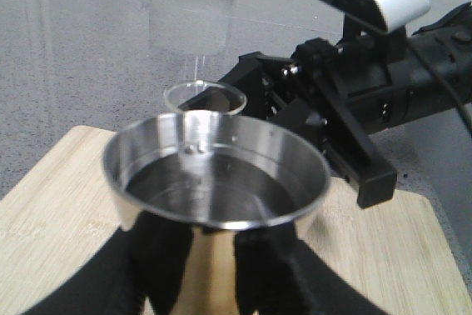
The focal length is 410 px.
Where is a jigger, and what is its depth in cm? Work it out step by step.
Position in the image: (217, 191)
Edges: (200, 110), (255, 310)
Size in pixels = √((255 − 200)² + (310 − 110)²) = 207 px
Physical size ≈ 5.1 cm
Depth = focal length × physical size ÷ size in pixels = 410 × 5.1 ÷ 207 = 10.1 cm
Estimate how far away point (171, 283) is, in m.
0.081
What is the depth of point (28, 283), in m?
0.206
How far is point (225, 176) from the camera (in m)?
0.110
